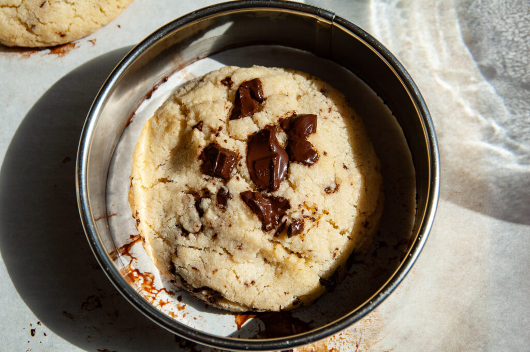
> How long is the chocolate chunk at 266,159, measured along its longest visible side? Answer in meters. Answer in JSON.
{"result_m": 0.022}
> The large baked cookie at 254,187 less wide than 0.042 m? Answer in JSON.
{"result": false}
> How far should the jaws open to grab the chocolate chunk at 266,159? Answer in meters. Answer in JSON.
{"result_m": 0.015}
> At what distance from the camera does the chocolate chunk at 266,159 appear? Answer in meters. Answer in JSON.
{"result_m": 0.221}
